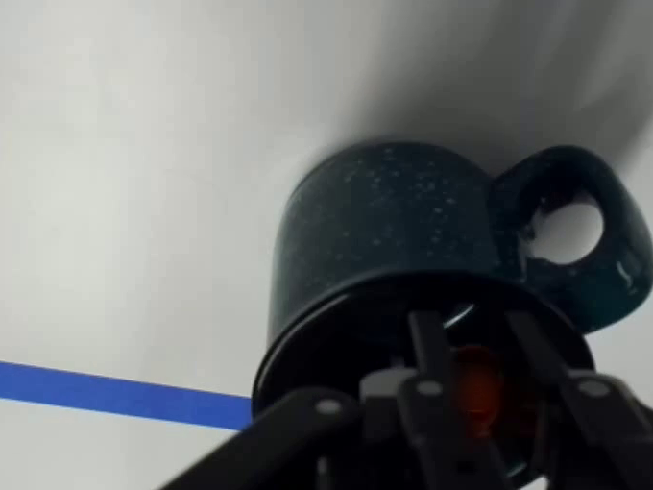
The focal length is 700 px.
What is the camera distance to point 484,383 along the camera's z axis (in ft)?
0.529

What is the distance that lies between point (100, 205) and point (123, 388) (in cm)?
9.9

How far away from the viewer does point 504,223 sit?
0.233 m

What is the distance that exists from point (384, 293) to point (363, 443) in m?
0.071

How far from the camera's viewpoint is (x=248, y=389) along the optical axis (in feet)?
1.096

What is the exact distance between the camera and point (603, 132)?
0.264 meters

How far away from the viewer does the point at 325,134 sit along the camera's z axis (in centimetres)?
26.0

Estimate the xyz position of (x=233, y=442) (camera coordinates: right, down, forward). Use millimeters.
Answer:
(-14, 31, 109)

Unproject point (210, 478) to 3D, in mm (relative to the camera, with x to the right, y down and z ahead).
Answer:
(-17, 34, 100)

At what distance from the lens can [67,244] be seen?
0.928 feet

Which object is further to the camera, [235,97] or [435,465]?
[235,97]

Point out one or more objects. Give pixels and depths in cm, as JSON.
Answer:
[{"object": "orange cap", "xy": [479, 386], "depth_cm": 16.1}]

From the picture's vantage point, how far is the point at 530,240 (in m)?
0.249

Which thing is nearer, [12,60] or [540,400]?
[540,400]

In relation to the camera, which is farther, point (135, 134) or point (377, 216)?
point (135, 134)

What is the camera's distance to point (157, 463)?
359mm

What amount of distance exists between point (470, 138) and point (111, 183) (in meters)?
0.135
